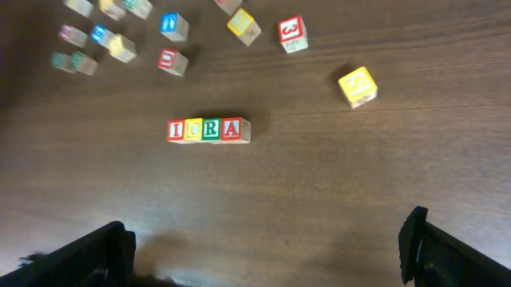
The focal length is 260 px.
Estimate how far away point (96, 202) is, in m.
0.465
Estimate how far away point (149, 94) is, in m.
0.449
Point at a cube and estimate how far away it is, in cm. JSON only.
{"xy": [293, 41], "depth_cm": 32.8}
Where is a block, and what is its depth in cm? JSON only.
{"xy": [359, 88], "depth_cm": 28.4}
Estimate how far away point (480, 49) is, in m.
0.271
